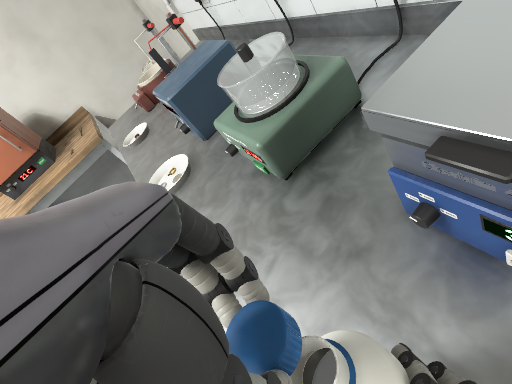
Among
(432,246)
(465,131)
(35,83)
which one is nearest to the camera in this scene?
(465,131)

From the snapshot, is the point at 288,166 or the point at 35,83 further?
the point at 35,83

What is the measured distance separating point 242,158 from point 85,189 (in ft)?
6.41

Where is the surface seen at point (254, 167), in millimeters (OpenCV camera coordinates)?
(-3, -50, 648)

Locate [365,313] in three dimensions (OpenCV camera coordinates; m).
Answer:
(0.123, 0.137, 0.354)

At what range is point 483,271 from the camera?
0.32m

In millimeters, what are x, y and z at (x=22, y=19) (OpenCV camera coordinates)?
(-1310, -968, 1765)

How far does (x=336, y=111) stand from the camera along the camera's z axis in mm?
553

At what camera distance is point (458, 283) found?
321 millimetres

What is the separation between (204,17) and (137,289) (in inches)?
58.86

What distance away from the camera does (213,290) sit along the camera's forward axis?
0.574 feet

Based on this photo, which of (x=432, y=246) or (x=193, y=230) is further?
(x=432, y=246)

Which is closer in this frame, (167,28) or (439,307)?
(439,307)

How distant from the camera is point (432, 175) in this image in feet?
0.99

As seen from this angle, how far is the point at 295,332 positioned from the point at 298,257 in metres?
0.30

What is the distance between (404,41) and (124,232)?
0.71m

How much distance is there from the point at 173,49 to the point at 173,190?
70.04 inches

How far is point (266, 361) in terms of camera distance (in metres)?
0.14

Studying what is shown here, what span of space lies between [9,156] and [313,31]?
63.71 inches

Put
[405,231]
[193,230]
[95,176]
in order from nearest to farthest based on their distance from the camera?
[193,230], [405,231], [95,176]

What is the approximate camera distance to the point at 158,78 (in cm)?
125.5

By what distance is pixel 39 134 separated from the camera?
2.00 metres

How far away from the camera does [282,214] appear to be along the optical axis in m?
0.52
